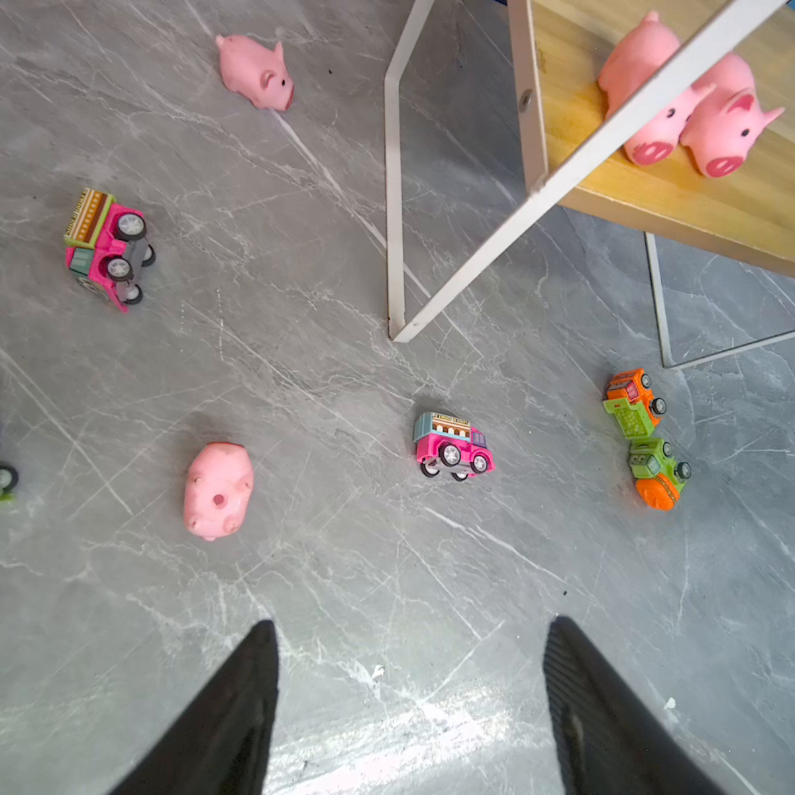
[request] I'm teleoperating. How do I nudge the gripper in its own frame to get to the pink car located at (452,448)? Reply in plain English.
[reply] You'd move 0.025 m right, 0.066 m down and 0.169 m forward.
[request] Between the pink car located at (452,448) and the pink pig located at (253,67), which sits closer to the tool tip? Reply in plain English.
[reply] Closest is the pink car.
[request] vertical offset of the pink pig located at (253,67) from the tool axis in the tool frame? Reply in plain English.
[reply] The gripper should go 0.131 m up.
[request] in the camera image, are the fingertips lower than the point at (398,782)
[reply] No.
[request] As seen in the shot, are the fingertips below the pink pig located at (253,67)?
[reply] Yes.
